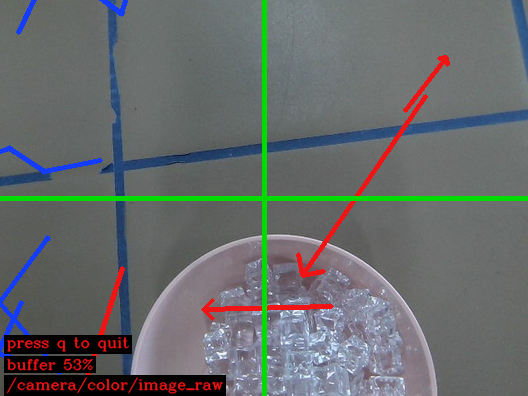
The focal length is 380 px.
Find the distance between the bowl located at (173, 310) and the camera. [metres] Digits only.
0.287
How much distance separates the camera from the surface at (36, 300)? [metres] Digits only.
0.380
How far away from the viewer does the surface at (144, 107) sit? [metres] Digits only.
0.393
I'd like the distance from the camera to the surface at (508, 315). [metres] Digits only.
0.338
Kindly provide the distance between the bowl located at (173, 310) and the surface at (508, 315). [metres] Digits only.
0.288
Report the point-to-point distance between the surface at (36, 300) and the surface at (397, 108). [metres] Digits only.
0.399
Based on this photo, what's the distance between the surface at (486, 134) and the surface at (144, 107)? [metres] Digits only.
0.333
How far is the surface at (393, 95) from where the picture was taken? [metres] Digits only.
0.370
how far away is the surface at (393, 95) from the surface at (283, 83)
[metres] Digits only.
0.108
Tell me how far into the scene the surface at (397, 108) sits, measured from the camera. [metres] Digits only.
0.369
